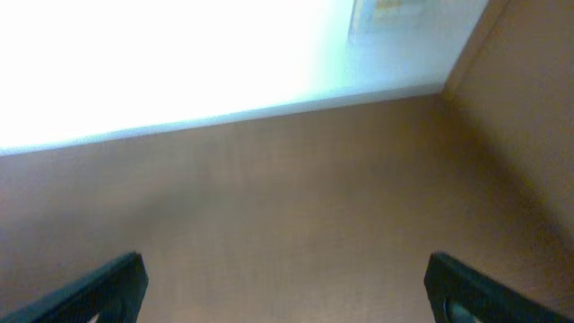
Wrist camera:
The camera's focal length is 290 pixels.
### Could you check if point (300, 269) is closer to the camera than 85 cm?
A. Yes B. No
A.

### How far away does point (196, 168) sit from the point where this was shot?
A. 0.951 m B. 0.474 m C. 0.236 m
B.

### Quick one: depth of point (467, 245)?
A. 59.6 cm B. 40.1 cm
B.

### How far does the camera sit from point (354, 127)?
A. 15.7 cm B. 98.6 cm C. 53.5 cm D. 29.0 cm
C.

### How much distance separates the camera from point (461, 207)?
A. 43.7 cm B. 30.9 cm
A.

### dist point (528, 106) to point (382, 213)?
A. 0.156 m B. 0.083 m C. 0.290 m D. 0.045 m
C.

